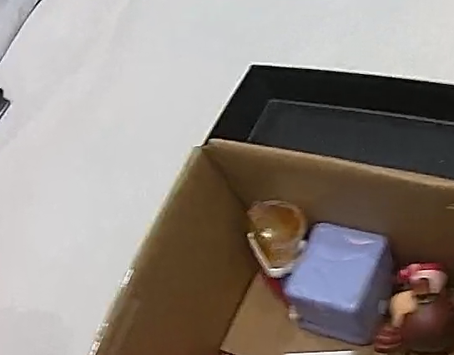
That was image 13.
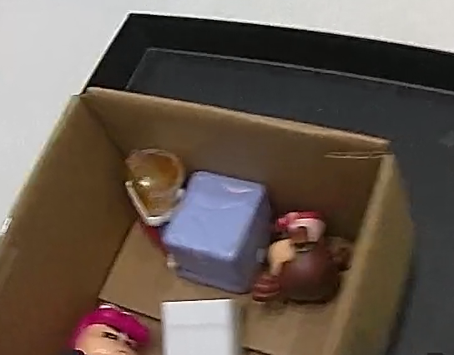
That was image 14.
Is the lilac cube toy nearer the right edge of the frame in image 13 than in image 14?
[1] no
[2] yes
[2]
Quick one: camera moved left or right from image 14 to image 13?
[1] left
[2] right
[1]
